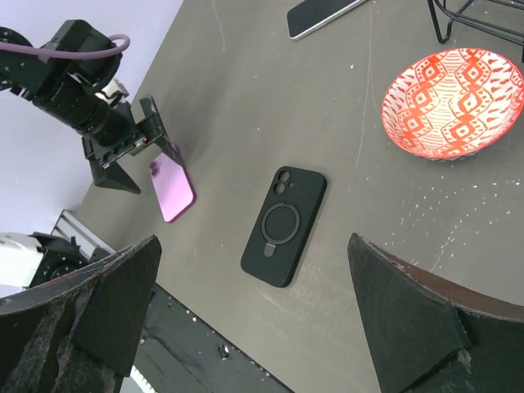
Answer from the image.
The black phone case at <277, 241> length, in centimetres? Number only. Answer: 14.9
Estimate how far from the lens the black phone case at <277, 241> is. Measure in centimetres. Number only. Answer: 39.9
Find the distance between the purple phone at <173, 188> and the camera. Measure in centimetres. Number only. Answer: 55.0
